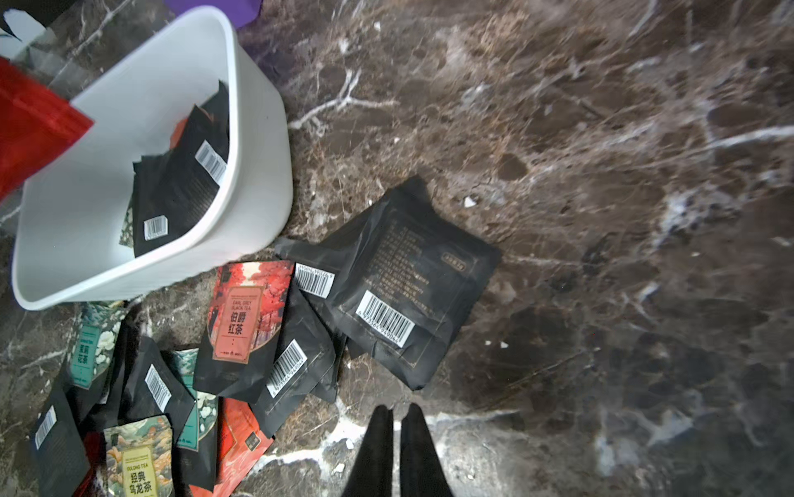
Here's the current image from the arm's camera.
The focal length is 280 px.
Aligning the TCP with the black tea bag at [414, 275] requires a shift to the right.
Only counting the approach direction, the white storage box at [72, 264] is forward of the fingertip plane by 15 cm.
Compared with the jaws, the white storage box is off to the left.
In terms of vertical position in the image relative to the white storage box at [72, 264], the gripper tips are further down.
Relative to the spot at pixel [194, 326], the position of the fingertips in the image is lower.
